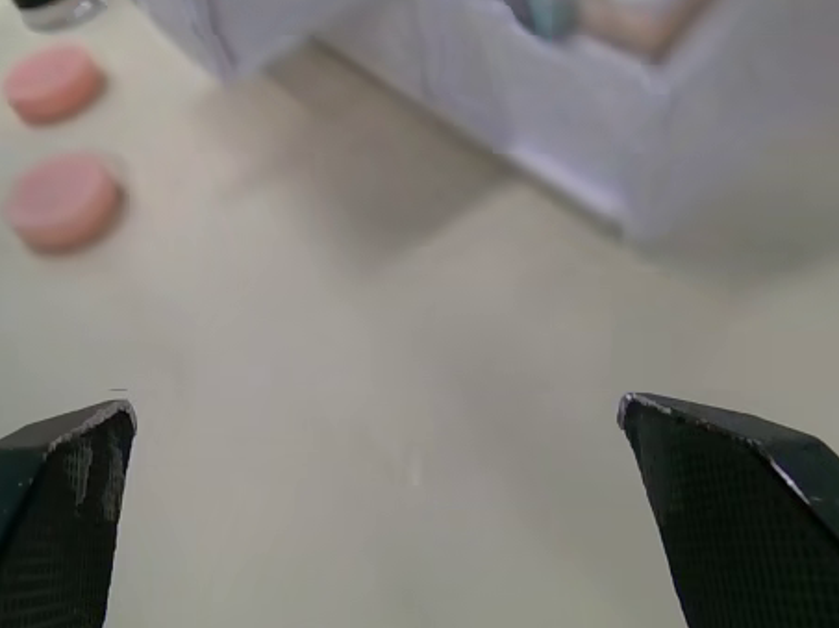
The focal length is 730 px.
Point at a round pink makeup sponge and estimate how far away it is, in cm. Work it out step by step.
Pixel: (62, 204)
Opposite edges: (20, 234), (108, 171)
Span in pixels = √((108 - 20)² + (234 - 171)²) = 108 px
Actual span ≈ 4.9 cm
Distance = focal length × actual span / span in pixels = 730 × 4.9 / 108 = 33.1 cm
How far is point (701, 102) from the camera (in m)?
0.225
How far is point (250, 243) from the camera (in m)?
0.308
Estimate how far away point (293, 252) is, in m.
0.299
